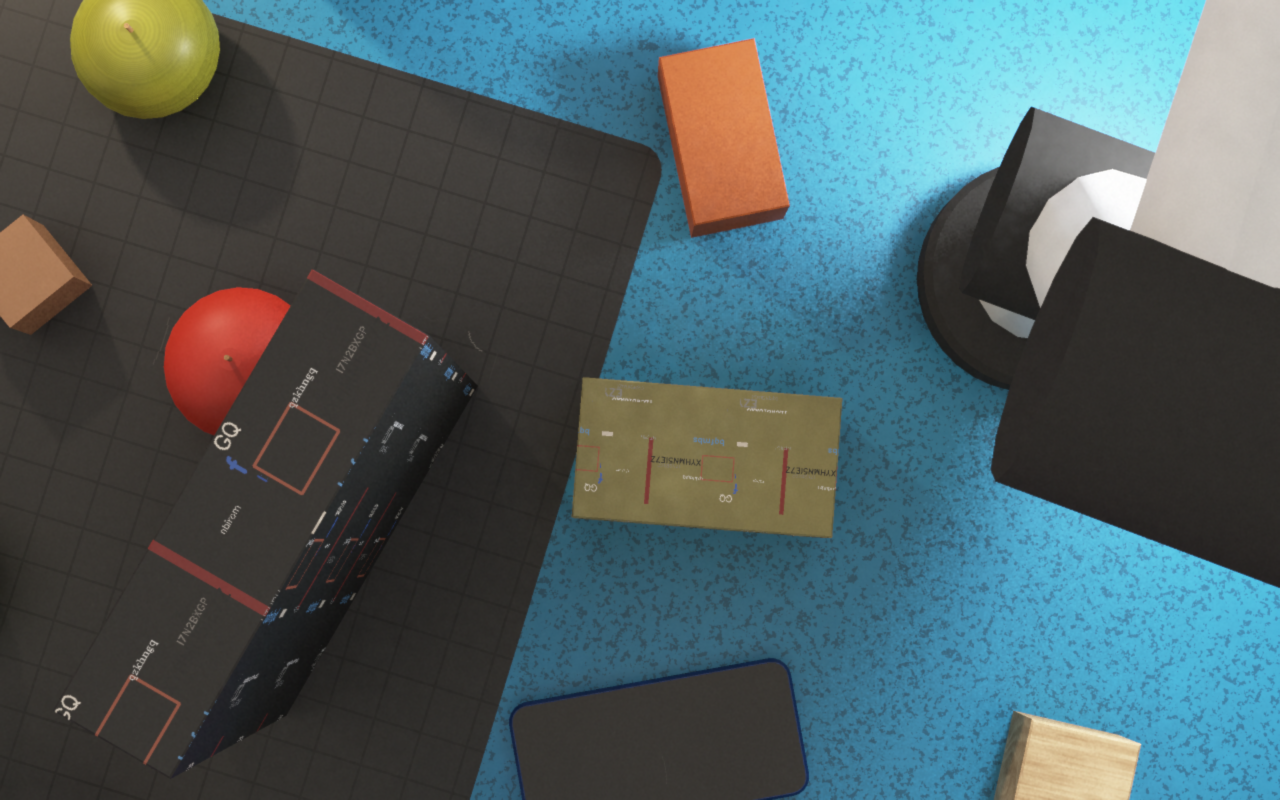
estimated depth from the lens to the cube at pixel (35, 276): 1134 mm
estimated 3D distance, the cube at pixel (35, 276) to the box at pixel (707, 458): 348 mm
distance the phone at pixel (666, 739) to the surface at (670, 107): 319 mm
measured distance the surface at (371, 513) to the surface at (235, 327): 142 mm
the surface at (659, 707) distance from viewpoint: 1156 mm
